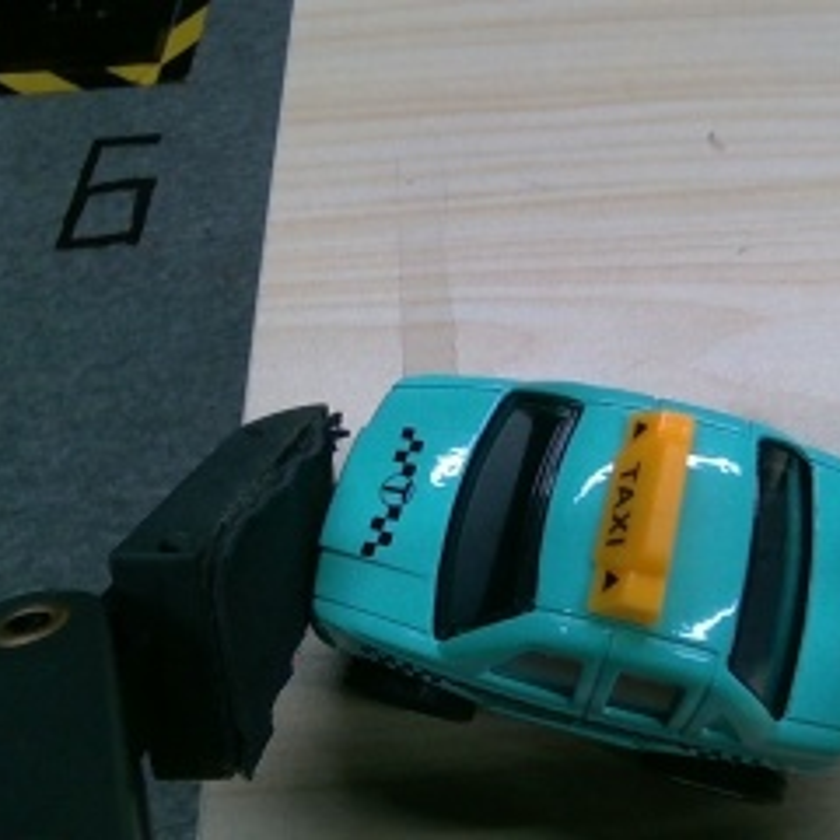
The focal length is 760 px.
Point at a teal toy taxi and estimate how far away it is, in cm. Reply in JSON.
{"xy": [600, 551], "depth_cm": 7.0}
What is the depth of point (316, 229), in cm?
14.9
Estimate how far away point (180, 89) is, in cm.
113.9
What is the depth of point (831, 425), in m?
0.125
